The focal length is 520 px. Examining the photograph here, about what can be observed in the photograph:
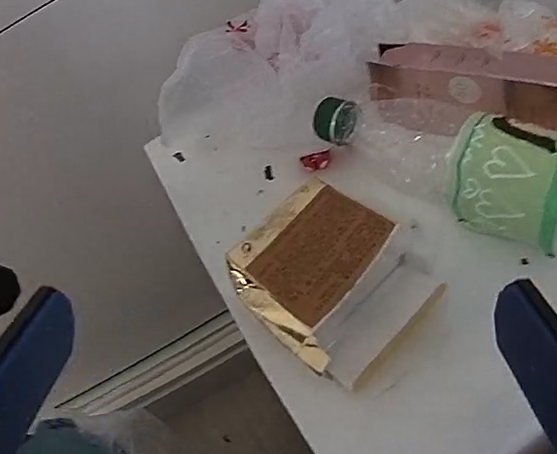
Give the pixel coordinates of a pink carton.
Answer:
[482,85]

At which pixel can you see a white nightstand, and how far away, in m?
(491, 405), 0.237 m

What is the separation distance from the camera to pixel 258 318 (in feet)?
0.97

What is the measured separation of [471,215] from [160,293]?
1.883 feet

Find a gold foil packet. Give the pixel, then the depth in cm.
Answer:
(321, 268), 28.7 cm

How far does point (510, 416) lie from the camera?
230 millimetres

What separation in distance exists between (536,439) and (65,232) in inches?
22.56

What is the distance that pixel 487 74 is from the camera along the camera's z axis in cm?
30.5

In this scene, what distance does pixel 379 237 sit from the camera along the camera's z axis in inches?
10.99

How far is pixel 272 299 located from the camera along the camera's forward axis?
0.29 meters

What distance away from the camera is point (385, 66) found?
34.8 cm

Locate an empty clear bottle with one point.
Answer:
[508, 183]

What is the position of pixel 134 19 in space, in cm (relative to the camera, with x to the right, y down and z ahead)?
(-15.3, -21.6, 51.0)

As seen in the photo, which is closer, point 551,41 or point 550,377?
point 550,377

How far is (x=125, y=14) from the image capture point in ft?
1.65

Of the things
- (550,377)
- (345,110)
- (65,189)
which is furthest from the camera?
(65,189)

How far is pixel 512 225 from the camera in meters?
0.26

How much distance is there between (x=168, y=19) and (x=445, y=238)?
38.5 cm

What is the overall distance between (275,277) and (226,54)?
0.579ft

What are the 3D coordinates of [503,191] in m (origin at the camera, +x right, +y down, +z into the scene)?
(0.118, -0.016, 0.257)

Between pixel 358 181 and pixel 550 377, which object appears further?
pixel 358 181

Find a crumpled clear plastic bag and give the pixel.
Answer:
(278,55)
